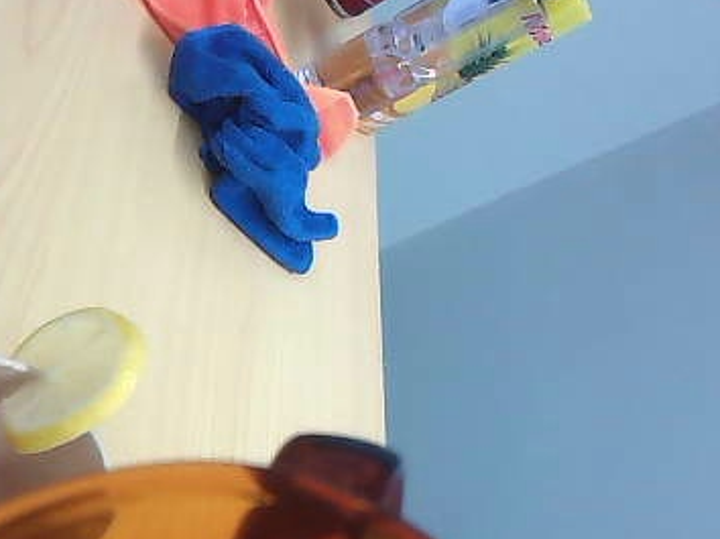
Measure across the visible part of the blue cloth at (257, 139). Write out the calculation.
Real size ≈ 17.3 cm
Edge pixels: (212, 27), (309, 267)
Size in the image = √((309 - 212)² + (267 - 27)²) = 259 px
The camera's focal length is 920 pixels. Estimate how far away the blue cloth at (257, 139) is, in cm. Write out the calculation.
Depth = focal length × real size / size in the image = 920 × 17.3 / 259 = 61.5 cm
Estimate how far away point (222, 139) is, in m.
0.595
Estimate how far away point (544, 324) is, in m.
2.143
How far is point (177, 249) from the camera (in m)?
0.555
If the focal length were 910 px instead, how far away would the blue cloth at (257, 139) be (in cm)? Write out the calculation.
Depth = focal length × real size / size in the image = 910 × 17.3 / 259 = 60.8 cm
